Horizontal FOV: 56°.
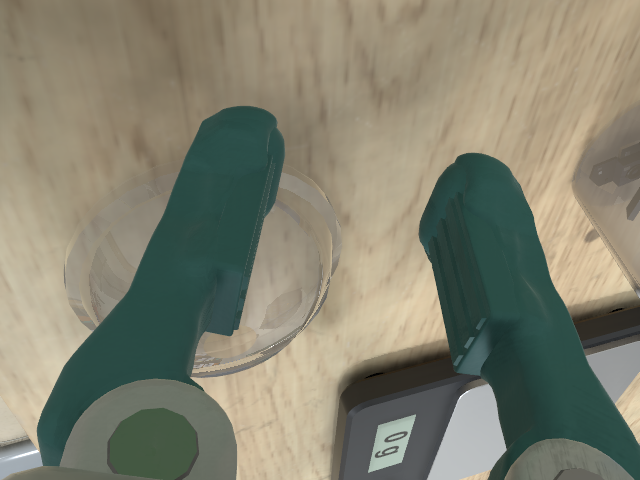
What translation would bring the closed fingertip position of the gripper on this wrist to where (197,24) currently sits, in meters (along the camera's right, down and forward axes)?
(-0.036, -0.039, 0.020)

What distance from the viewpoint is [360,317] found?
9.94 inches

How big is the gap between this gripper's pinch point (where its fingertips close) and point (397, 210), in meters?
0.092

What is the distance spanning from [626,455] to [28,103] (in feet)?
0.462

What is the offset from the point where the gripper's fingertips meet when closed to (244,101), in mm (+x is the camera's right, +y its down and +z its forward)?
(-27, -25, 39)

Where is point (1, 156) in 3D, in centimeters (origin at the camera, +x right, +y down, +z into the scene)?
(-8.0, -2.1, 15.1)

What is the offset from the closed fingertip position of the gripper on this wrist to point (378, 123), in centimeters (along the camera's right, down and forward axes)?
(1.0, -2.3, 5.9)

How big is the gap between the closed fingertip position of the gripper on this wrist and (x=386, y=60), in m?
0.059

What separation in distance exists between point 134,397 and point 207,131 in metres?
0.053

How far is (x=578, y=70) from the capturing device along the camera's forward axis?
19.1 cm

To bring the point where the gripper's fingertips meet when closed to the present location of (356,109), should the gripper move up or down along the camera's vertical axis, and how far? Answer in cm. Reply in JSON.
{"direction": "up", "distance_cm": 2.6}

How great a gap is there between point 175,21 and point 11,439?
77.98 inches

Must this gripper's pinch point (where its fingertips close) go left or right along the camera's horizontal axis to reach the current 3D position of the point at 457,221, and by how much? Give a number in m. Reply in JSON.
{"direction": "right", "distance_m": 0.018}

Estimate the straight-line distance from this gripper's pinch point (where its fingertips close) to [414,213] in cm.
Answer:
9.7

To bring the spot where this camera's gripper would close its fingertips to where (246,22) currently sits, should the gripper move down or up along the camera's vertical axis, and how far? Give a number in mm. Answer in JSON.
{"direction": "up", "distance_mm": 41}

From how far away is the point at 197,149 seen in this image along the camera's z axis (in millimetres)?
103

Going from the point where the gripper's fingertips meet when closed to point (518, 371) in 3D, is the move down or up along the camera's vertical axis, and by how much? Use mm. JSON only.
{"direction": "down", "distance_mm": 32}

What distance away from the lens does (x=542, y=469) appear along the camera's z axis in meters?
0.072

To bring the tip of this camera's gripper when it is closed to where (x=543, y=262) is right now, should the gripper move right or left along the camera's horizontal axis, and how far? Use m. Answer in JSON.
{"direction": "right", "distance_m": 0.032}

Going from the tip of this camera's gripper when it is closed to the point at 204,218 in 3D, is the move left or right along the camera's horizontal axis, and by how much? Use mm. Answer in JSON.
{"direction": "left", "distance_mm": 25}
